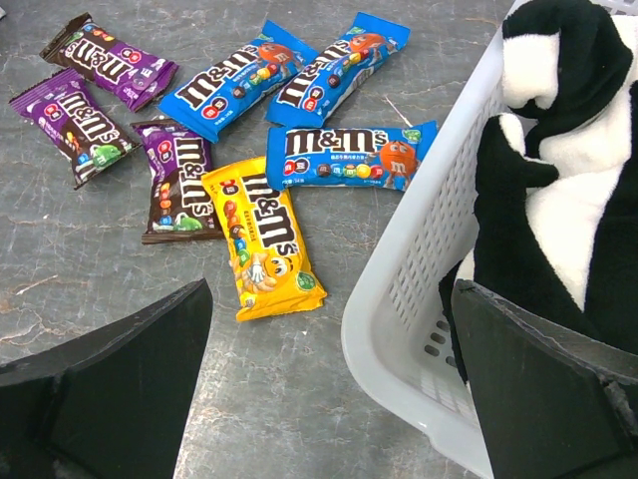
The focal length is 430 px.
[request] Moving the yellow candy bag at column 279, row 288 horizontally to reach the white basket at column 441, row 220: right or left?
[reply] Right.
[request] Straight-line check: does the blue bag at column 229, row 87 lie more than 50cm from the fingertips? Write 1 for yes and 0 for no.
[reply] 0
[request] Judging by the image, which way, down or up, should the blue bag at column 229, row 87 go to reach the white basket at column 441, row 220?
[reply] Down.
[request] Is the yellow candy bag at column 279, row 288 located up or down from the blue bag at column 229, row 87, as seen in the picture?
[reply] Down.
